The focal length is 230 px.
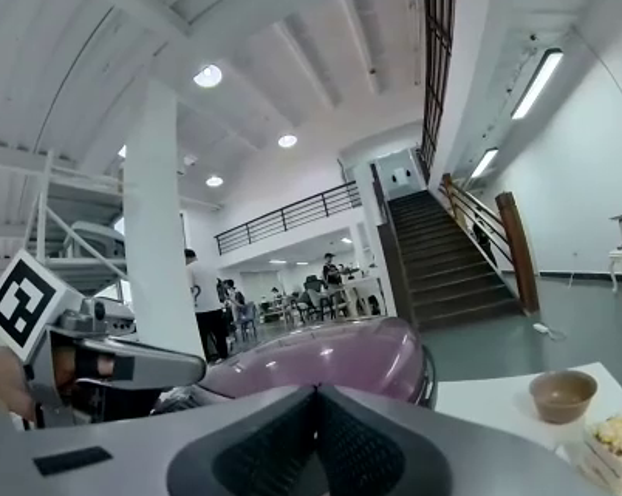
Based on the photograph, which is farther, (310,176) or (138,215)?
(310,176)

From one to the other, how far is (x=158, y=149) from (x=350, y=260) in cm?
677.7

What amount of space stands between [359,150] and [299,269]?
14.753 feet

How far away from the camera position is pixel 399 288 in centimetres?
243.3

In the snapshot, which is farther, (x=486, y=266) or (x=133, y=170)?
(x=486, y=266)

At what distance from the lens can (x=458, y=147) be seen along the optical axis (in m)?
3.184

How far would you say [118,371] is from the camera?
0.130 metres

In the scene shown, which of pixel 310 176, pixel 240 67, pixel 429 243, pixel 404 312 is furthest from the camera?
pixel 310 176

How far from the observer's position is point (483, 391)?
37.2 cm

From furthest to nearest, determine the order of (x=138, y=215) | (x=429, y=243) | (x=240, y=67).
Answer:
(x=240, y=67)
(x=429, y=243)
(x=138, y=215)

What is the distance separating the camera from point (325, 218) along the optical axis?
7.054 m

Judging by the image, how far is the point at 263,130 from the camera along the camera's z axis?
23.736 feet

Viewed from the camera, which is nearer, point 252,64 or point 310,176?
point 252,64

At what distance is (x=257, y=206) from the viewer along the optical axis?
7788 mm

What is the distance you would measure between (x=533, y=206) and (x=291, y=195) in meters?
6.289

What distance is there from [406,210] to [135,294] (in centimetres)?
541.9

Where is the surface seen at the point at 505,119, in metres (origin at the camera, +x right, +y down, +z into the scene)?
(2.899, -2.035, 2.720)

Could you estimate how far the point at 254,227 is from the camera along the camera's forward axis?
773.7 centimetres

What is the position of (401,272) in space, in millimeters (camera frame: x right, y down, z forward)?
(998, 263, 2458)

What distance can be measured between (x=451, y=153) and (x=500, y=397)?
4051 millimetres

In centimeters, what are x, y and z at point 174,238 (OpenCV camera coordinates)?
(-76.9, -6.3, 122.3)

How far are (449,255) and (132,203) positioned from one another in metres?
3.820

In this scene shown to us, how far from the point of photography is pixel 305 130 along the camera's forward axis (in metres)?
7.578
